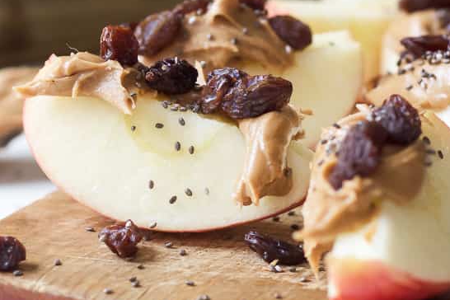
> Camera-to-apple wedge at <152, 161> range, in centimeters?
~45.1 cm
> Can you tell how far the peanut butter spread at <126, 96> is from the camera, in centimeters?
~44.8 cm
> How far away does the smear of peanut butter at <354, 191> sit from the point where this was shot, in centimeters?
~39.6 cm
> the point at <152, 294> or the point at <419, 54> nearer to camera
the point at <152, 294>
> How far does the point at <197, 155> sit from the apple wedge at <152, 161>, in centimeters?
~1.2 cm
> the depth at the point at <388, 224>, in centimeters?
~39.5 cm
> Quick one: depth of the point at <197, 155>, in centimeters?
~44.9 cm
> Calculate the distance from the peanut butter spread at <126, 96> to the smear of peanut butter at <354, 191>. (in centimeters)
~7.8 cm
